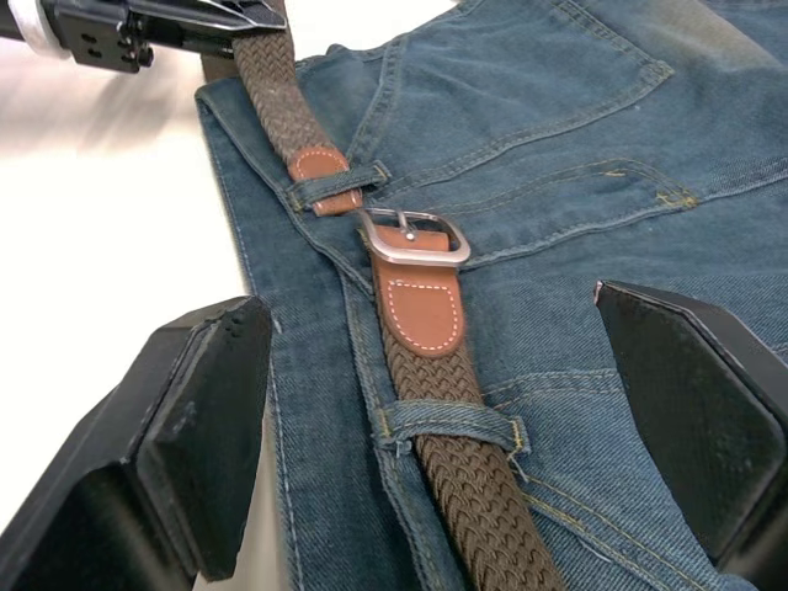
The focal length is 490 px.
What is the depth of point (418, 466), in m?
0.141
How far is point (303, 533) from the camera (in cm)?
13.1
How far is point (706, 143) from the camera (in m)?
0.242
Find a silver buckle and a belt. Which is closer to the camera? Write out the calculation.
Silver buckle: pixel (456, 257), depth ≈ 18.9 cm
Belt: pixel (499, 544), depth ≈ 12.2 cm
Comparison: 12.2 < 18.9
Closer: belt
